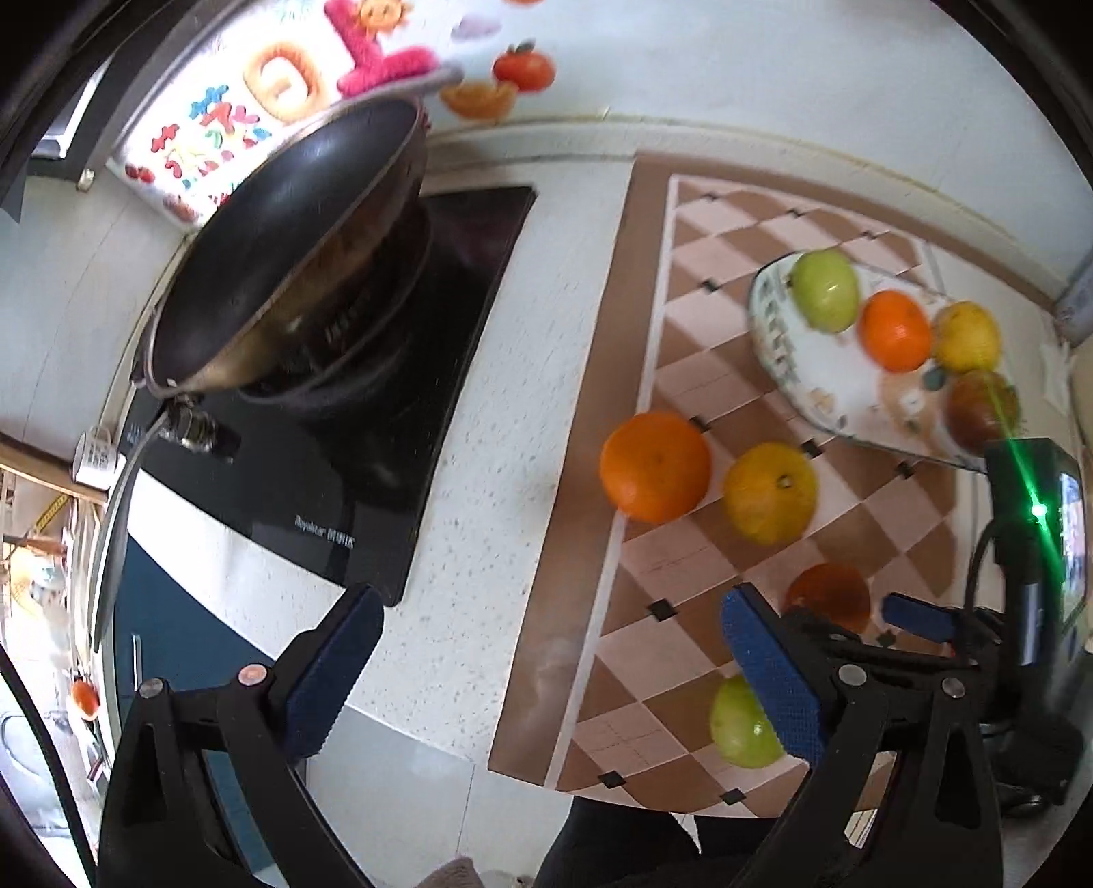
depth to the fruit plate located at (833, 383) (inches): 9.6
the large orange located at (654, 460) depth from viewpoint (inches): 8.5
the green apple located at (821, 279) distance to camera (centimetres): 22.0
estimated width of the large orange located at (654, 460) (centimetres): 6.2
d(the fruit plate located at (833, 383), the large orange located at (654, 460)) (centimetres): 15.9
